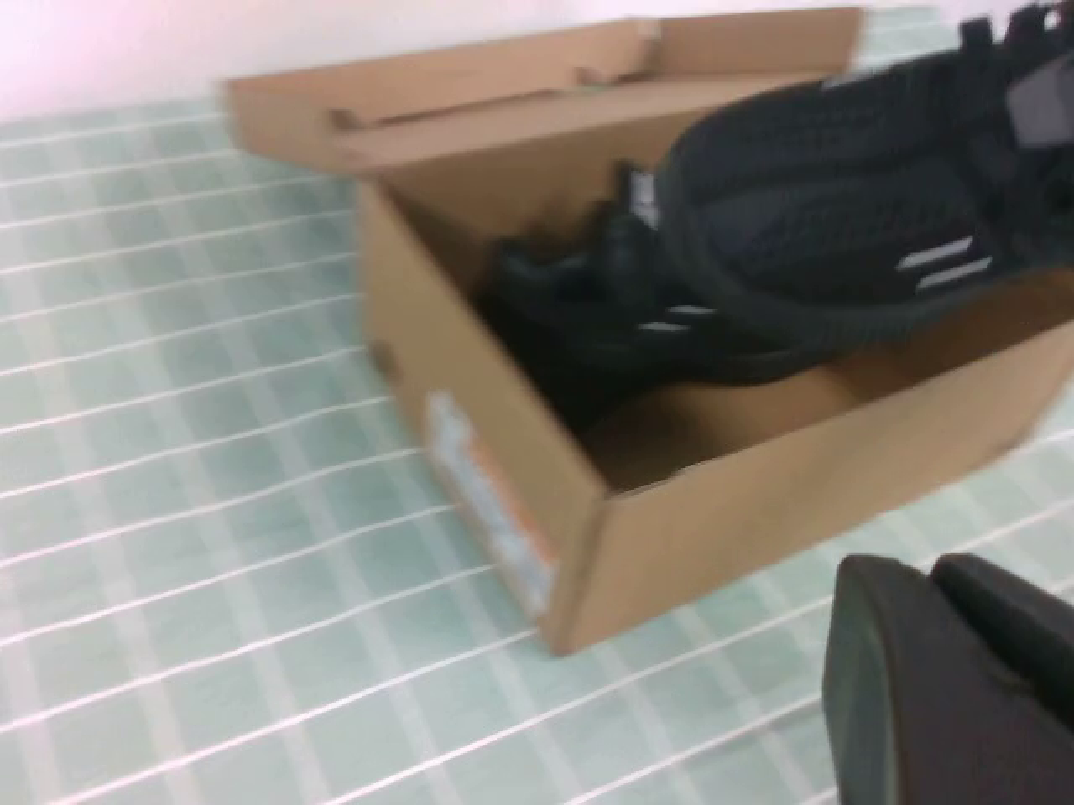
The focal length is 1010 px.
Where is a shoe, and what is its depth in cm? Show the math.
Location: (841, 210)
Edge pixels: (848, 76), (932, 320)
Span in the image = √((932 - 848)² + (320 - 76)²) = 258 px
Real span ≈ 9.8 cm
Distance from the camera = focal length · real span / span in the image = 1010 · 9.8 / 258 = 38.4 cm
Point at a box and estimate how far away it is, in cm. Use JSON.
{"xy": [490, 141], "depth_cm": 48.9}
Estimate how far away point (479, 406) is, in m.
0.418
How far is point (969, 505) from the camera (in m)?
0.532
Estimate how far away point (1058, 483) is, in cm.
55.1
